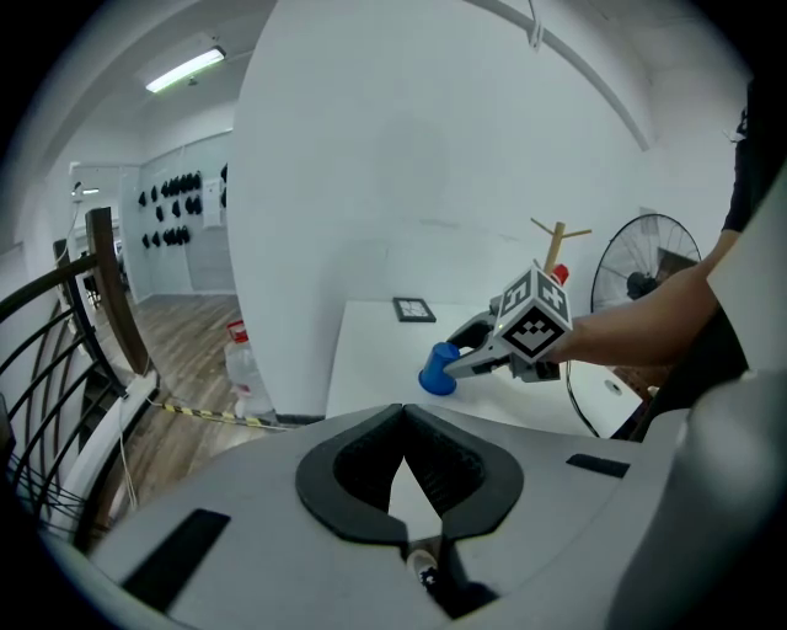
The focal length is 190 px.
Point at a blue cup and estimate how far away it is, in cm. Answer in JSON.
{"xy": [439, 369], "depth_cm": 29.7}
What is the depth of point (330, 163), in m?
0.434
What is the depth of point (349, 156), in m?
0.435
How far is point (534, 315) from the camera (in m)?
0.166
